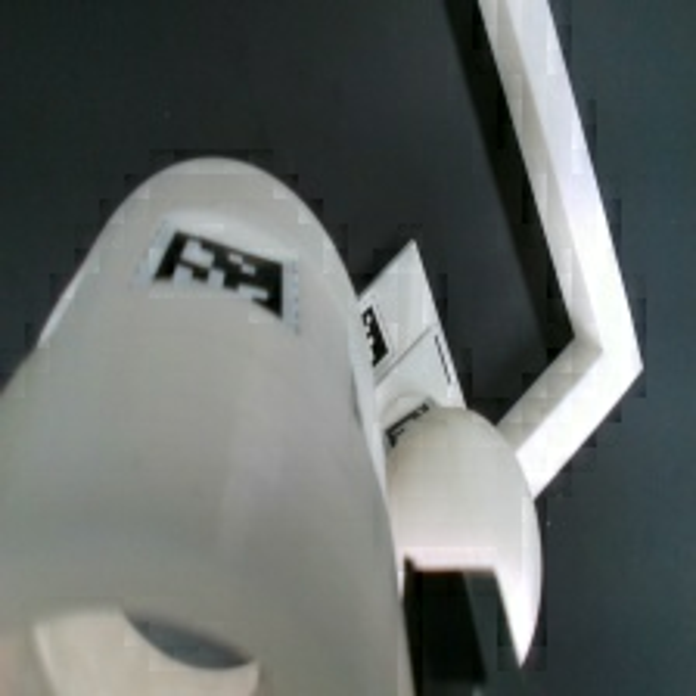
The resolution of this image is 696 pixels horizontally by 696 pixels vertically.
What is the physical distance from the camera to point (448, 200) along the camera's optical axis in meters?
0.295

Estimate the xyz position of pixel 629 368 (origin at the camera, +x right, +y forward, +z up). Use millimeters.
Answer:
(162, 289, -9)

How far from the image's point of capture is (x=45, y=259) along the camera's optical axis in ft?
0.877

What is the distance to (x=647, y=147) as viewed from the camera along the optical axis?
310 mm

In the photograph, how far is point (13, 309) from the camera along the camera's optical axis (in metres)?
0.267

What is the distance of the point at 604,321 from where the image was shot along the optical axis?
284 millimetres

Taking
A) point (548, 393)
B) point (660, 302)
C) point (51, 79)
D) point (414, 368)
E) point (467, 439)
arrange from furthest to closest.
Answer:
point (660, 302), point (548, 393), point (51, 79), point (414, 368), point (467, 439)

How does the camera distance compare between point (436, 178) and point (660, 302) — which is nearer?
point (436, 178)

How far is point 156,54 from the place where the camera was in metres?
0.266

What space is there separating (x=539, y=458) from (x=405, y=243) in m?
0.104

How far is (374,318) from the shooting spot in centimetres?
27.9

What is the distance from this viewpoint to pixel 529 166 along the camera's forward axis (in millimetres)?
293

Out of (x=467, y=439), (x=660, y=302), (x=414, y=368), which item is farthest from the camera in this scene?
(x=660, y=302)

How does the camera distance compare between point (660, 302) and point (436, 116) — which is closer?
point (436, 116)

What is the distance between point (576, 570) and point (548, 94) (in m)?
0.178

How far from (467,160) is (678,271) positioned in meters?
0.150

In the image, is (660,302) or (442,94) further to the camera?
(660,302)

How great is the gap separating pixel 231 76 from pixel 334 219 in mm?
72

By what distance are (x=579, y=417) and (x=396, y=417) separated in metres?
0.128

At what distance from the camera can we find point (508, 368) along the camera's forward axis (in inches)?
12.18

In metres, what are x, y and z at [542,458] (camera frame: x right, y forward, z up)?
(0.109, 0.285, -0.038)

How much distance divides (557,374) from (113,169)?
0.871 feet

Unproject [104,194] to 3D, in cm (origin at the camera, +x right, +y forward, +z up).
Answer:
(-13.6, 26.9, 4.5)
